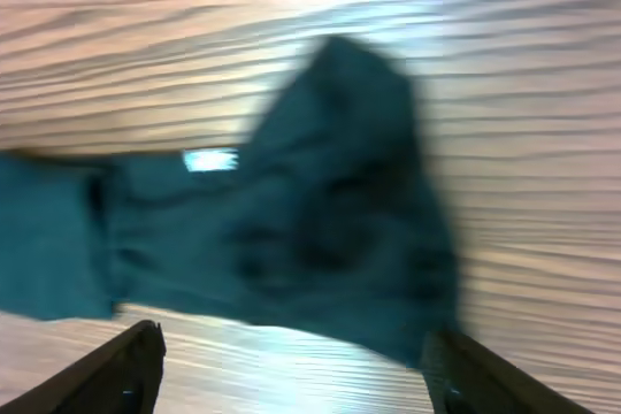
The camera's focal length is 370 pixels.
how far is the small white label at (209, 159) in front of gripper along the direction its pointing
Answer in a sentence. The approach-axis offset between the TCP and the small white label at (209, 159) is 13.7 centimeters.
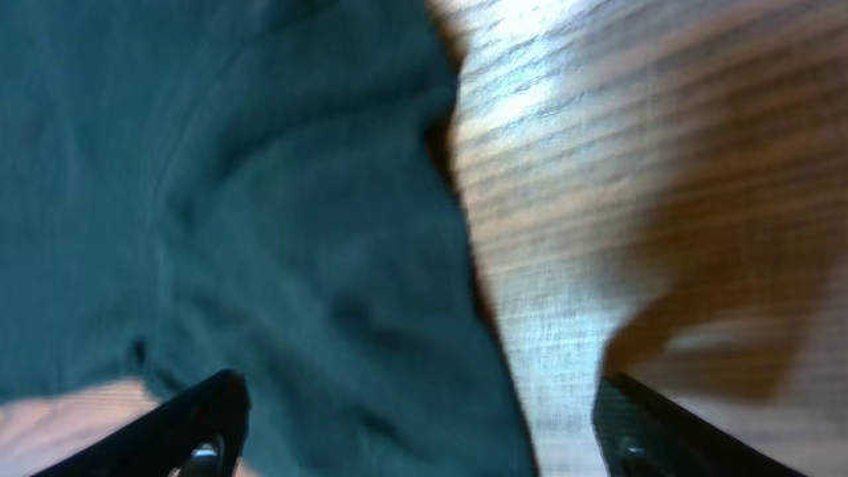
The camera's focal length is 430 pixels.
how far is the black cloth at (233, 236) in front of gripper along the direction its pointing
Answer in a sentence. The approach-axis offset between the TCP and the black cloth at (233, 236) is 4.6 centimeters.
